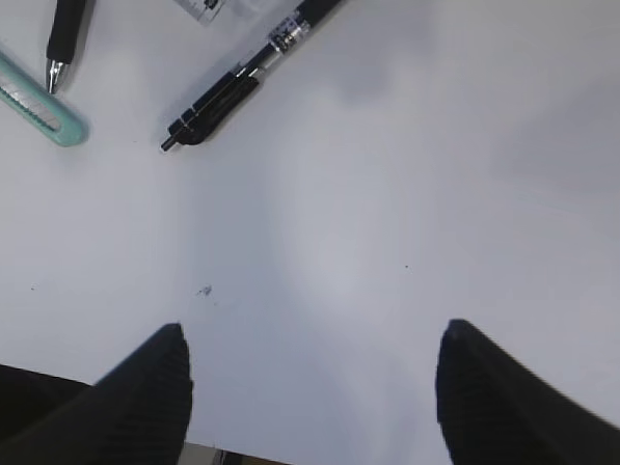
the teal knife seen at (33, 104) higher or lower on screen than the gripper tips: higher
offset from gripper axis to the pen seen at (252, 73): left by 25mm; up by 40mm
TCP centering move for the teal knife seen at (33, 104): left by 132mm; up by 26mm
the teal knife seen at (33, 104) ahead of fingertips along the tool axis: 157mm
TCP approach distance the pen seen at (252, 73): 156mm
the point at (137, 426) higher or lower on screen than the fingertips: lower
